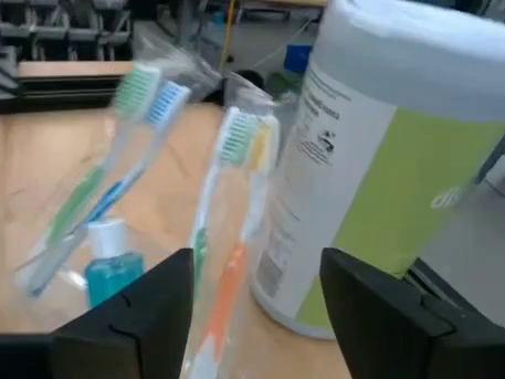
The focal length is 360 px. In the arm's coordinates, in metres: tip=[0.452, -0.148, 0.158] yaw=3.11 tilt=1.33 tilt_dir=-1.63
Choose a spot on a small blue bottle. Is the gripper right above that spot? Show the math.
Small blue bottle: at (116, 266)
Going straight down, the gripper lands: below the picture
Error right in the picture ~ -0.062 m
Error up in the picture ~ 0.068 m
Picture right, in the arm's axes = (cos(yaw), sin(yaw)) = (cos(3.11), sin(3.11)) = (-1.000, 0.032)
Picture up, in the arm's axes = (-sin(yaw), cos(yaw)) = (-0.032, -1.000)
Move = error right * picture right + error up * picture up = -0.062 * (-1.000, 0.032) + 0.068 * (-0.032, -1.000) = (0.060, -0.070) m
Goal = tip + move = (0.452, -0.148) + (0.060, -0.070) = (0.512, -0.218) m
Length of the move = sqrt(0.060**2 + (-0.070)**2) = 0.092 m
Lined up (within 0.02 m)? 0.092 >= 0.02, so no
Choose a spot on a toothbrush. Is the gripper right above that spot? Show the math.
Toothbrush: at (45, 271)
Going straight down, the gripper lands: below the picture
Error right in the picture ~ -0.108 m
Error up in the picture ~ 0.077 m
Picture right, in the arm's axes = (cos(yaw), sin(yaw)) = (cos(3.11), sin(3.11)) = (-1.000, 0.032)
Picture up, in the arm's axes = (-sin(yaw), cos(yaw)) = (-0.032, -1.000)
Move = error right * picture right + error up * picture up = -0.108 * (-1.000, 0.032) + 0.077 * (-0.032, -1.000) = (0.106, -0.080) m
Goal = tip + move = (0.452, -0.148) + (0.106, -0.080) = (0.558, -0.228) m
Length of the move = sqrt(0.106**2 + (-0.080)**2) = 0.133 m
Lined up (within 0.02 m)? 0.133 >= 0.02, so no
